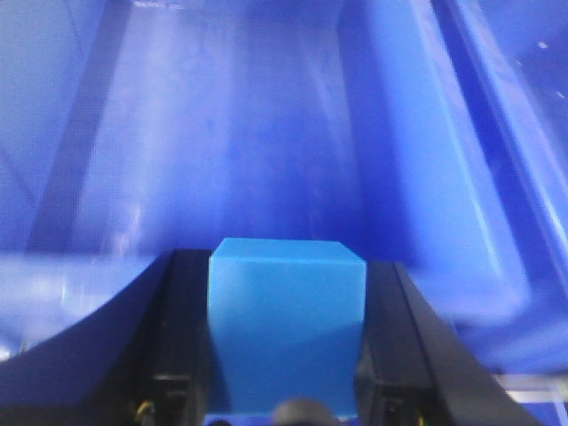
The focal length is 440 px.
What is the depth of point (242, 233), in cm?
41.7
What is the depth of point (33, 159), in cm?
38.7
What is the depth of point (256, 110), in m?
0.51
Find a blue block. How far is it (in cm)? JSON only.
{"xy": [287, 301], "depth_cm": 9.1}
